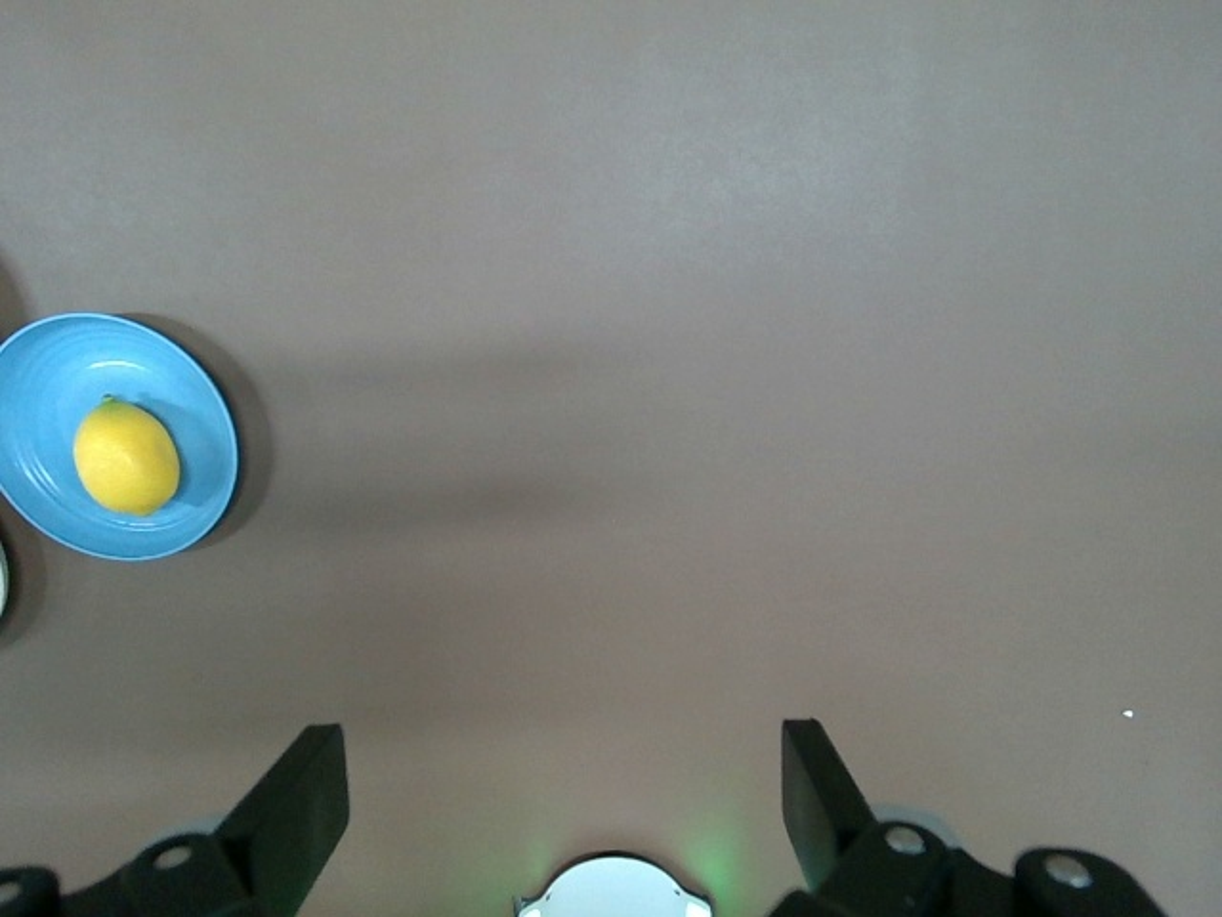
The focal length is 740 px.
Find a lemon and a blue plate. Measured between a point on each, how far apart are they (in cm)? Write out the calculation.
Lemon: pixel (125, 453), depth: about 53.6 cm
Blue plate: pixel (65, 362), depth: about 56.4 cm
Gap in the image plane: about 9.6 cm
Depth gap = 56.4 - 53.6 = 2.8 cm
Straight-line distance = sqrt(gap in the image plane^2 + depth gap^2) = sqrt(9.6^2 + 2.8^2) = 10.0 cm
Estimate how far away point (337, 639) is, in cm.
64.3
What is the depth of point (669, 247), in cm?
55.2
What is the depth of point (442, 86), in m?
0.522
